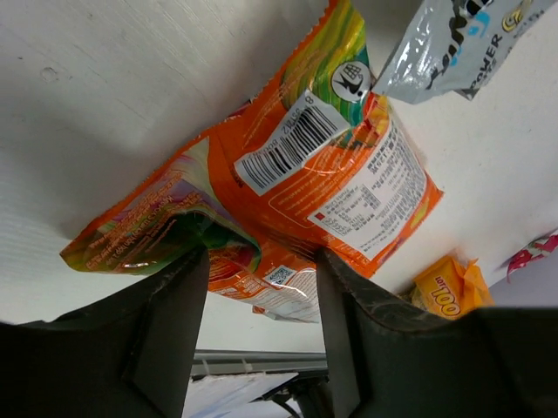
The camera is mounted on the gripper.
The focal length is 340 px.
Question: If I'm looking through this camera, how far away is the orange pouch at (x=296, y=174)? (in centimeters)
Answer: 11 centimeters

Question: So how far away from us is the spot at pixel (x=274, y=358) in this picture? (in centimeters)
Answer: 40 centimeters

Question: How much distance separates the camera from the spot at pixel (x=189, y=97)? (in centimeters)
Answer: 11 centimeters

Question: ok so the spot at pixel (x=166, y=263) and the spot at pixel (x=187, y=70), which one is further away from the camera in this shot
Answer: The spot at pixel (x=166, y=263)

Question: Of the two, the spot at pixel (x=416, y=15) and the spot at pixel (x=422, y=249), which is closest to the camera?
Answer: The spot at pixel (x=416, y=15)

Question: Please tell me the depth of the spot at pixel (x=367, y=268) as seen from the camera. (in centimeters)
Answer: 16 centimeters

